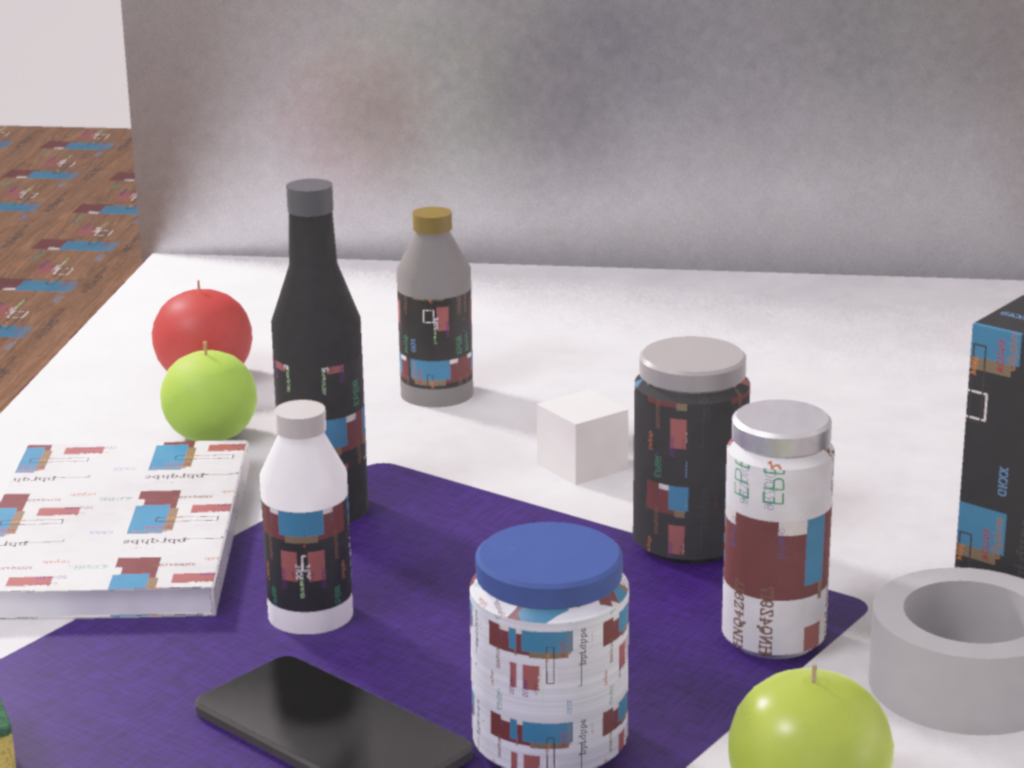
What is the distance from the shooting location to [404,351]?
159.4 cm

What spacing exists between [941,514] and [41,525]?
1.978 ft

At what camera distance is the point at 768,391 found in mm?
1621

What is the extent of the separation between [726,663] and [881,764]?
19.9cm

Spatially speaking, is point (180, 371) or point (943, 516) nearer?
point (943, 516)

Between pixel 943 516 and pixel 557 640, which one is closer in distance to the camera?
pixel 557 640

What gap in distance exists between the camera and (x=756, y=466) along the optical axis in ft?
3.866

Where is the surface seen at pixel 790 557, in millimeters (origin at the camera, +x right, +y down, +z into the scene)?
(160, 100, 1194)

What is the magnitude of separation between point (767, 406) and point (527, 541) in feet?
0.611

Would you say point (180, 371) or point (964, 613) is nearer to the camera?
point (964, 613)

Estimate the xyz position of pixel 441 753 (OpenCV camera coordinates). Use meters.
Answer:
(-0.038, 0.199, 1.116)

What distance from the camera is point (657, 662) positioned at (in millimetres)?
1223

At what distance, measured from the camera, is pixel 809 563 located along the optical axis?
3.936 feet

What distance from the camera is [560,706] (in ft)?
3.558

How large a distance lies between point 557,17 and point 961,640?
80.3cm

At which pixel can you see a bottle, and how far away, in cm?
[434,314], 157.0 cm

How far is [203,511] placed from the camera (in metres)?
1.379

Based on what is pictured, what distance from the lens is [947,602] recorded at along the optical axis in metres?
1.217
